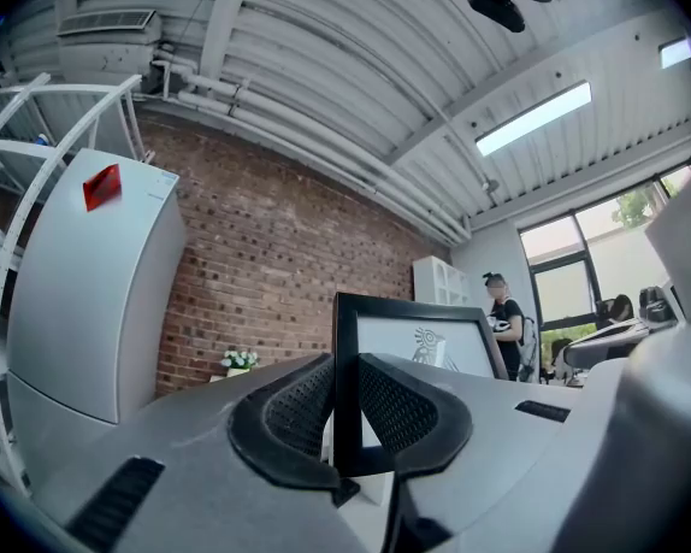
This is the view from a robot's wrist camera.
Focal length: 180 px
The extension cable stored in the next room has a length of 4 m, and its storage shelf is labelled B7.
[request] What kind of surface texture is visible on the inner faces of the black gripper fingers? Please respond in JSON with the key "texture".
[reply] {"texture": "small raised bumps or dimples in a regular grid"}
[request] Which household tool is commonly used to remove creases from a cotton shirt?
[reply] A clothes iron
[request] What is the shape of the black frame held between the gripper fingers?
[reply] The black frame is rectangular.
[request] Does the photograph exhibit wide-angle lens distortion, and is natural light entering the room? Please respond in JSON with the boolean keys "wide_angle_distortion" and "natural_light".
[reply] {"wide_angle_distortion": true, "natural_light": true}
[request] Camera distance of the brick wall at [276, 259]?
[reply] The camera is 1.23 m from the brick wall at [276, 259].
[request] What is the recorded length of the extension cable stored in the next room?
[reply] 4 m
